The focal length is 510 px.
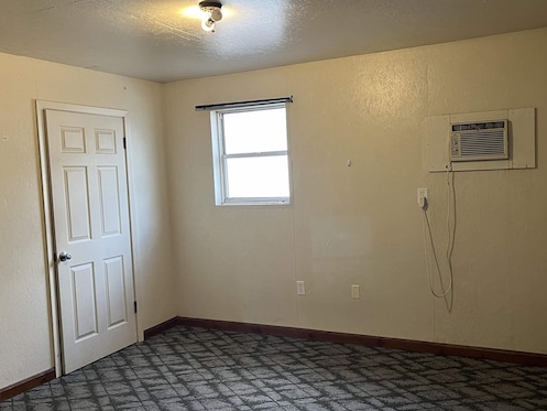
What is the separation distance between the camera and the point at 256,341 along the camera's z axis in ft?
14.9

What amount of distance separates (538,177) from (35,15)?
334 centimetres

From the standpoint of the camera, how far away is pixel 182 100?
4.96 metres

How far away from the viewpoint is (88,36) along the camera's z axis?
331 centimetres

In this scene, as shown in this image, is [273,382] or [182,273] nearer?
[273,382]

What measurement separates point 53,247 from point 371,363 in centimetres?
256

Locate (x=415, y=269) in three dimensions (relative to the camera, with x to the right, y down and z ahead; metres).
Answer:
(1.12, 0.50, 3.98)

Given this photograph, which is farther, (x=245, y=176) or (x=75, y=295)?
(x=245, y=176)

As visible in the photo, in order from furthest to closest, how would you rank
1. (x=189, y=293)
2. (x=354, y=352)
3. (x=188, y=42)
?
(x=189, y=293) > (x=354, y=352) > (x=188, y=42)

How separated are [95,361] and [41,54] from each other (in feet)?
7.90

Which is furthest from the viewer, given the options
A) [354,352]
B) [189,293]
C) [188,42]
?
[189,293]

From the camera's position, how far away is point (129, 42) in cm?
346

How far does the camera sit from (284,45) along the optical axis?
370 cm

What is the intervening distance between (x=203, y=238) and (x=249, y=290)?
27.0 inches

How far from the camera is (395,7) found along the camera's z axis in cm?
287

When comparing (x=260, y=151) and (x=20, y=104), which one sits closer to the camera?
(x=20, y=104)

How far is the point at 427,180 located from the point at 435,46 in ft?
3.28

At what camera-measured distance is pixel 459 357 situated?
12.6 feet

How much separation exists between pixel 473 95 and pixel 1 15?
3066 millimetres

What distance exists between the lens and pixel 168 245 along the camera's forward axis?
512 cm

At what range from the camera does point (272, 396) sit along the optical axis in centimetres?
339

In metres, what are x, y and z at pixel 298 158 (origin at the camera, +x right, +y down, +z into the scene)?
(0.22, -0.41, 4.41)

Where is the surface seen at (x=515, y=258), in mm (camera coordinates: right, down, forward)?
(1748, 381, 3603)
